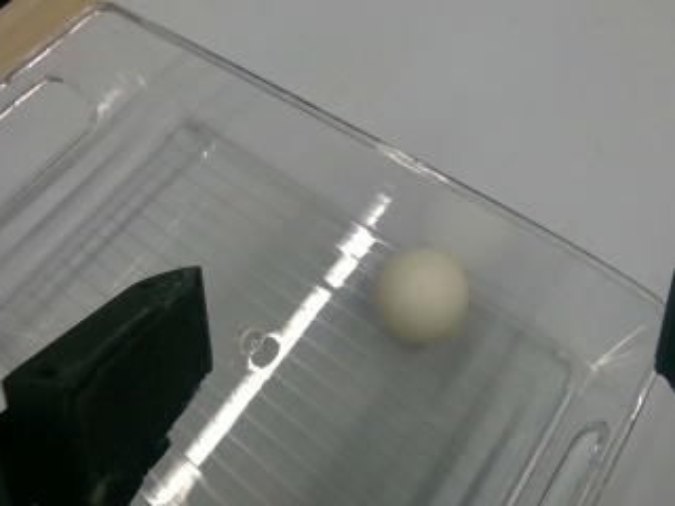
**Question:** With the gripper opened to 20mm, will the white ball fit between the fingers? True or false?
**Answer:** False

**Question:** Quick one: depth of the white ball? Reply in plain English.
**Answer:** 189mm, roughly.

